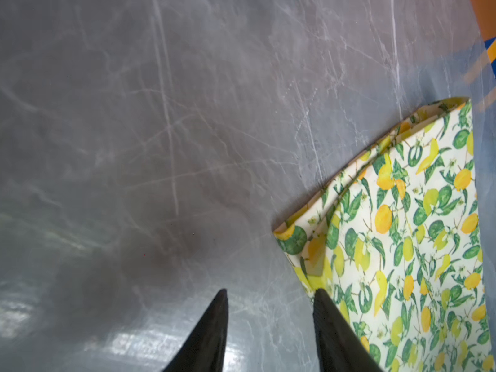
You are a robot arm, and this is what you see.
Query: Fingertips: closer than 30 centimeters to the lemon cloth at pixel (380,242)? True or false?
Result: true
